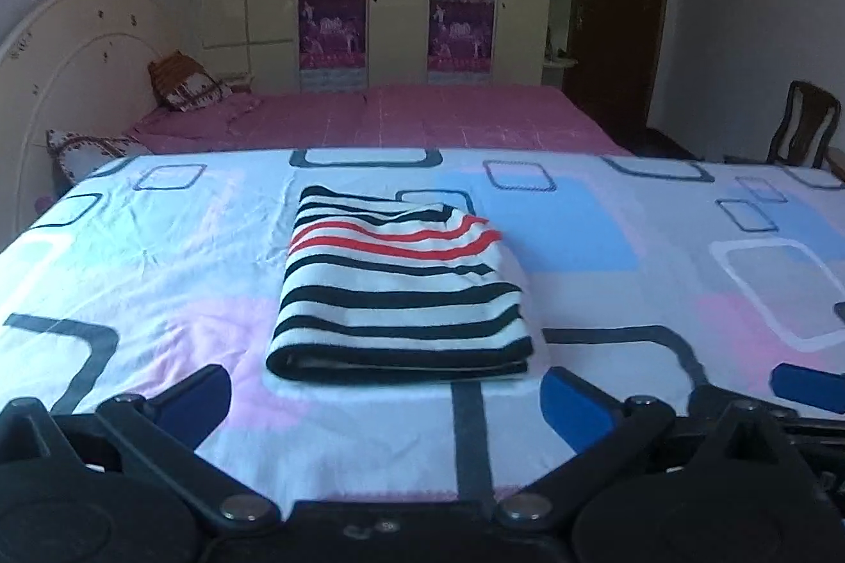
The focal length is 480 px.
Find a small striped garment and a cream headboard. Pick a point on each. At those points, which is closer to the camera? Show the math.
Small striped garment: at (400, 291), depth: about 40.6 cm
Cream headboard: at (66, 79), depth: about 112.6 cm
Comparison: 40.6 < 112.6
Closer: small striped garment
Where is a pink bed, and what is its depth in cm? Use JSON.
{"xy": [387, 118], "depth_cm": 169.6}
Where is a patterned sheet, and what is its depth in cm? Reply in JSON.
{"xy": [111, 259], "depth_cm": 49.4}
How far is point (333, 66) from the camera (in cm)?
258.5
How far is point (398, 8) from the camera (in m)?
2.43
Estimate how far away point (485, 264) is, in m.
0.44
